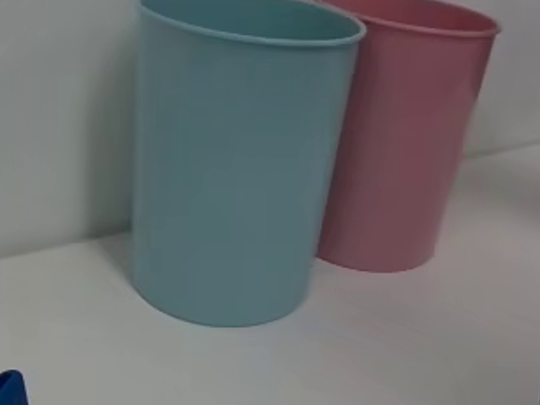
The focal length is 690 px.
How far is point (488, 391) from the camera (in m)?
0.473
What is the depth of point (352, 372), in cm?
47.4
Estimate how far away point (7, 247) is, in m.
0.552
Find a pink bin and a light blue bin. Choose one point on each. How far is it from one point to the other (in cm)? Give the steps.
Pink bin: at (415, 87), depth ~ 53.4 cm
Light blue bin: at (240, 125), depth ~ 43.7 cm
Difference across the image ~ 13.4 cm
Depth difference = 53.4 - 43.7 = 9.7 cm
Total distance = sqrt(difference across the image**2 + depth difference**2) = sqrt(13.4**2 + 9.7**2) = 16.5 cm
